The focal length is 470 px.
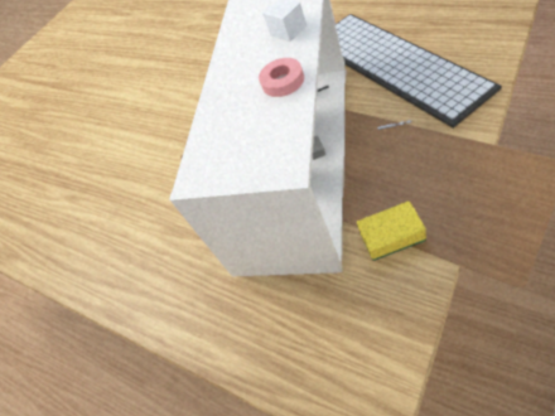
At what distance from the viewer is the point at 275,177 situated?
1.953 feet

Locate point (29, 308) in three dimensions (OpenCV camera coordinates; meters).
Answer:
(-0.922, 0.370, 1.787)

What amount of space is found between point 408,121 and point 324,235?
0.350 metres

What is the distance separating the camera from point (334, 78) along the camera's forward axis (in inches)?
39.32

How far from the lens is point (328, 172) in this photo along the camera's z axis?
0.860 metres

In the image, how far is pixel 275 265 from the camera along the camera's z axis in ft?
2.484

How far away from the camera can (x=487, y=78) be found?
2.856 feet

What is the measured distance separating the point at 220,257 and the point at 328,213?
20.1 cm

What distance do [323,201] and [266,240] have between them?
0.583 ft

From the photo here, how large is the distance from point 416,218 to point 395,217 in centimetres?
3.3

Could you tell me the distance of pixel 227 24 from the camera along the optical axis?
0.834 meters

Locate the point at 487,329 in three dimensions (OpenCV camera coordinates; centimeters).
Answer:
(56.6, 32.6, 127.9)

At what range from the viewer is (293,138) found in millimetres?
625

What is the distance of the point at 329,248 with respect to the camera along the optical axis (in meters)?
0.694

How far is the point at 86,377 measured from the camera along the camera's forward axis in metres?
1.556

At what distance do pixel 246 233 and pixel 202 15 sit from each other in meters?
0.906

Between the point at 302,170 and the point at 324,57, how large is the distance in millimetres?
486

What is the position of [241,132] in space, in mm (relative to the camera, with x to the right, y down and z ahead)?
(-51, -107, 660)
